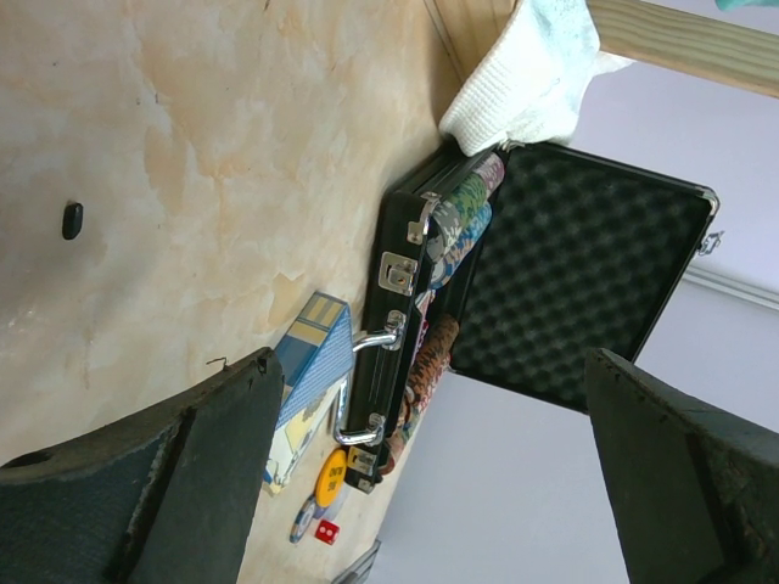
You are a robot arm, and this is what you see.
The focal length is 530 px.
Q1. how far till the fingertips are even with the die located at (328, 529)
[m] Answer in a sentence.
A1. Measured along the approach axis, the fingertips are short of the die located at (328, 529) by 0.065 m.

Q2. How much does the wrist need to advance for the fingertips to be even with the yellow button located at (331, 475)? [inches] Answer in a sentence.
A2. Projected onto the approach axis, the distance from the fingertips to the yellow button located at (331, 475) comes to 3.4 in.

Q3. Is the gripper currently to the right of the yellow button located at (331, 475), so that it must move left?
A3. Yes

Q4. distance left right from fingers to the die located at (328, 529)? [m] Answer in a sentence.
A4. In the left-right direction, the die located at (328, 529) is displaced from the claw by 0.097 m to the left.

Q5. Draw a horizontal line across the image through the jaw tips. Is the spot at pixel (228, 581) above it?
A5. No.

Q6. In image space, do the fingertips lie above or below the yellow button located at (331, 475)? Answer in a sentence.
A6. In the photo, the fingertips are above the yellow button located at (331, 475).

